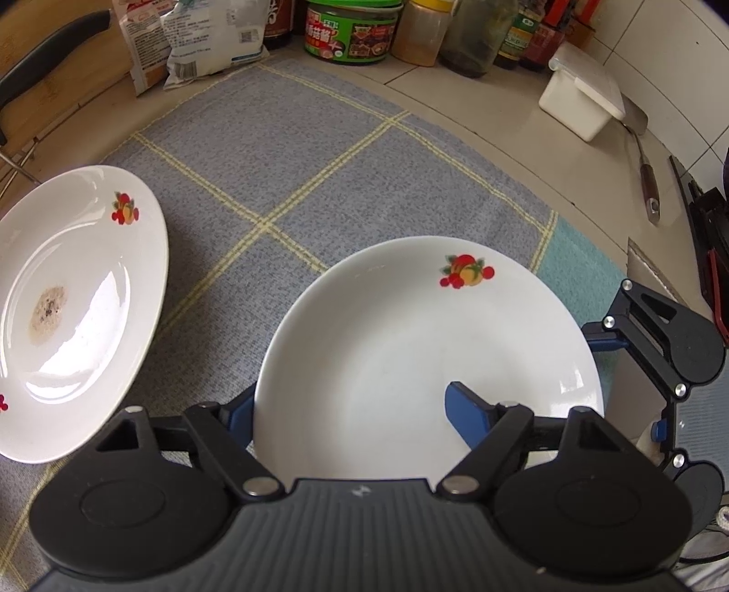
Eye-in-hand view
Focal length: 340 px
Which is nearer to the camera, would you say: the spot at (560,351) or the white box at (581,96)?
Answer:
The spot at (560,351)
Which is nearer to the camera, would you say: the spot at (530,237) or the spot at (213,394)?
Answer:
The spot at (213,394)
Which is nearer to the camera, would you say: the spot at (293,358) or the spot at (548,361)?
Answer:
The spot at (293,358)
is the camera less than 6 cm away from the spot at (338,333)
Yes or no?
Answer:
No
Range to the spot at (293,320)?
Answer:
Approximately 13.0 cm
